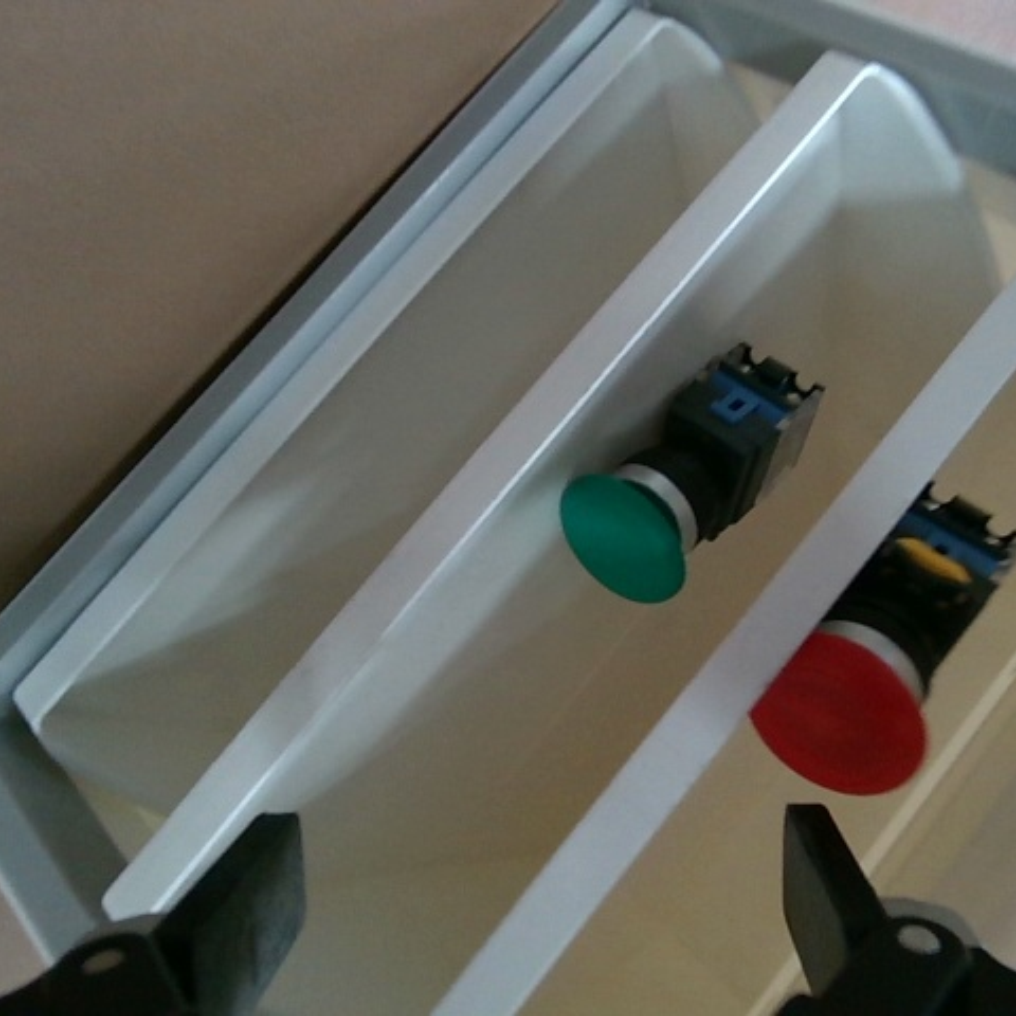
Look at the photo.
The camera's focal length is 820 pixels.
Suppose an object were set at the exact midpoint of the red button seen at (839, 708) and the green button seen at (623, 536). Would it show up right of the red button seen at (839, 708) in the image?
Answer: No.
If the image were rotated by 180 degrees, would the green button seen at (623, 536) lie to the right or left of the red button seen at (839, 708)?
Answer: Right.
